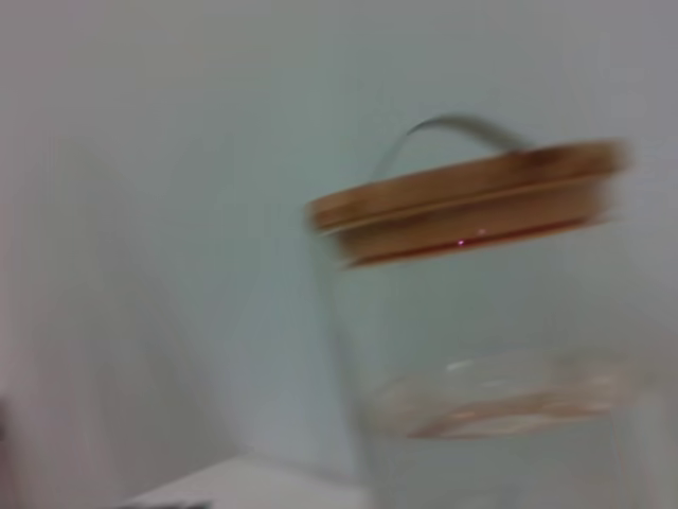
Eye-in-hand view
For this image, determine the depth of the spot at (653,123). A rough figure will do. 38 cm
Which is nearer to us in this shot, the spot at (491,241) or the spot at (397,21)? the spot at (491,241)
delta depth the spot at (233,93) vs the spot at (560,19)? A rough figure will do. 17 cm
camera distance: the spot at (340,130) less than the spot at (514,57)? nope
